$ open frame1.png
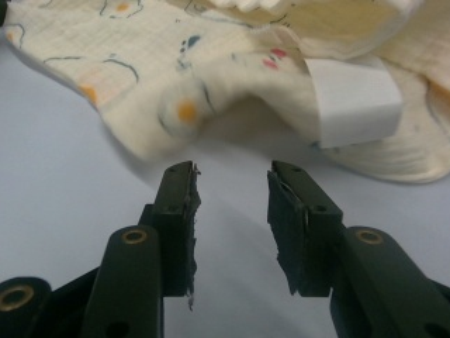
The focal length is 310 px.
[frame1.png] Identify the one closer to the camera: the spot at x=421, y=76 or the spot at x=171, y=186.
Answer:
The spot at x=171, y=186.
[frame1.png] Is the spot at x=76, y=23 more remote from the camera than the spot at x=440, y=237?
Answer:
Yes.
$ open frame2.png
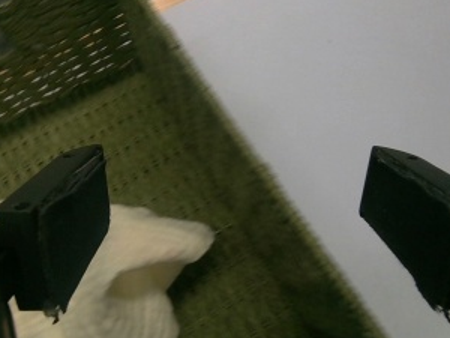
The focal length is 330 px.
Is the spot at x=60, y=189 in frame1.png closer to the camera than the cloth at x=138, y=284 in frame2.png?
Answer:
Yes.
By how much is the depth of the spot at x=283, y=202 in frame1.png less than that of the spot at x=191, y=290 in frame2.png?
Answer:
15.4 cm.
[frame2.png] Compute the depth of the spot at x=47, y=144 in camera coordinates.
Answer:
~28.5 cm.
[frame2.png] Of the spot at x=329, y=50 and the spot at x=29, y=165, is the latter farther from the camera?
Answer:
No.
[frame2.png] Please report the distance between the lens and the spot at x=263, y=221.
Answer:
~18.7 cm.
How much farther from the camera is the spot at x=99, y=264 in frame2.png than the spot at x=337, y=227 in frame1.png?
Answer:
9.6 cm.
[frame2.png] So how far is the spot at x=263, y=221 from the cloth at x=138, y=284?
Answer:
~8.4 cm.
